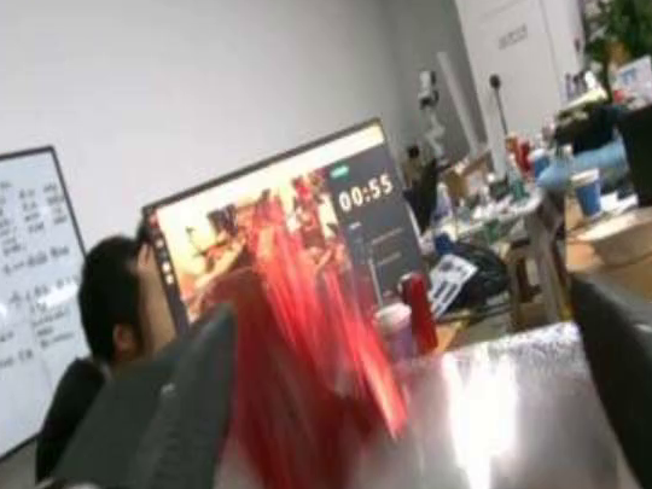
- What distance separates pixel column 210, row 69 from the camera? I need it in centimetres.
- 371.2 cm.
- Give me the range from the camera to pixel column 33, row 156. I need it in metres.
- 2.536 m.
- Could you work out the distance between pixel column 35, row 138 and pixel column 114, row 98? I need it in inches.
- 19.6 in.
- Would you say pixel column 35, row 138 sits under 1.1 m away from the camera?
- No.
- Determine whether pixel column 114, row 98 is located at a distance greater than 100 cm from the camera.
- Yes.
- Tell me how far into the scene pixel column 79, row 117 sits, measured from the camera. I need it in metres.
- 2.847 m.
